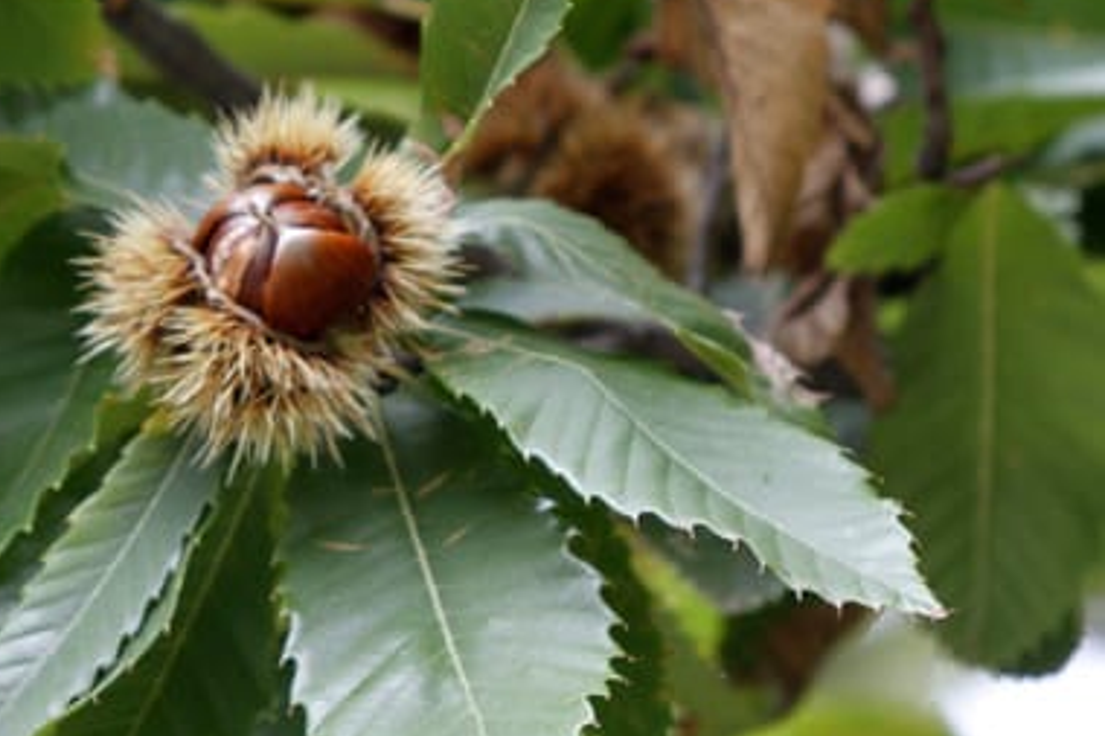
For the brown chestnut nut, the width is 2.7 cm.
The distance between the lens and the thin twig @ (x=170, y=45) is 67.1 cm.
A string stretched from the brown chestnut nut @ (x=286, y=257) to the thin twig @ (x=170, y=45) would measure 16.4 cm.
